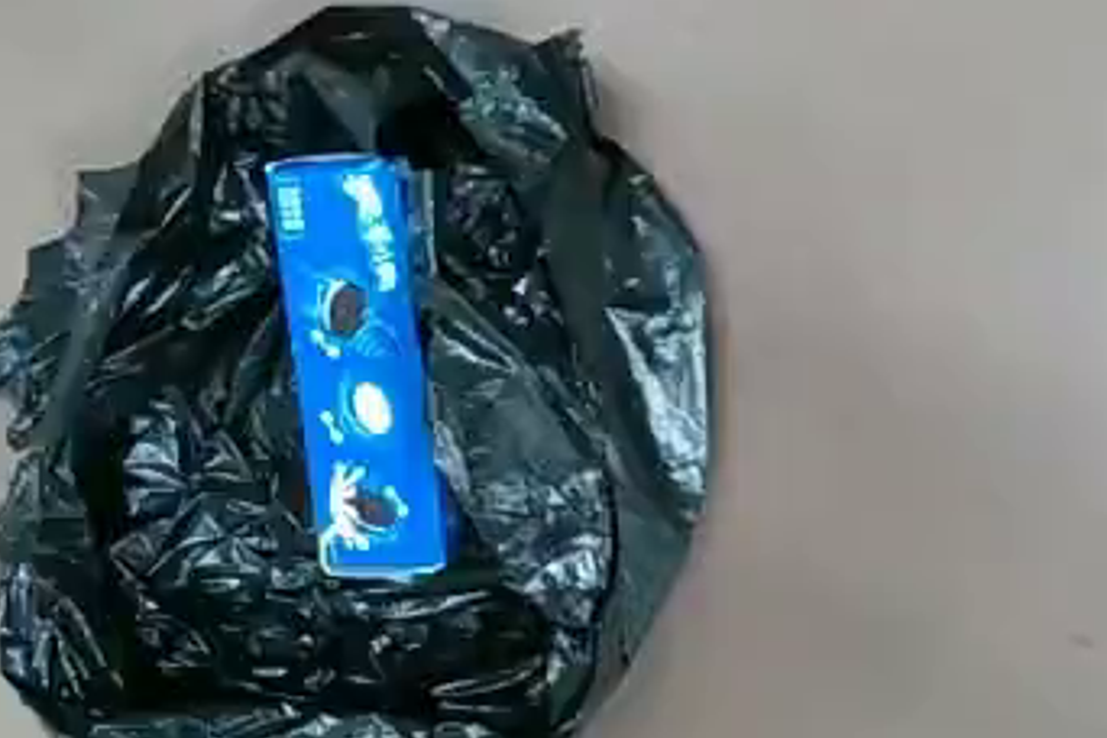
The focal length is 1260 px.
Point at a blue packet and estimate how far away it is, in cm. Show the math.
Position in the image: (338, 205)
Edge pixels: (333, 157), (388, 577)
Size in the image = sqrt((388 - 333)^2 + (577 - 157)^2) = 424 px
Actual size: about 17.6 cm
Depth = focal length * actual size / size in the image = 1260 * 17.6 / 424 = 52.3 cm
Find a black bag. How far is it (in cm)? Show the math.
Position in the image: (325, 733)
Edge pixels: (37, 711), (662, 201)
Size in the image = sqrt((662 - 37)^2 + (711 - 201)^2) = 807 px
Actual size: about 35.9 cm
Depth = focal length * actual size / size in the image = 1260 * 35.9 / 807 = 56.1 cm
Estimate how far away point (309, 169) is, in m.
0.49
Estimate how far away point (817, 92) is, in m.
0.53
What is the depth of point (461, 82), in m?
0.47
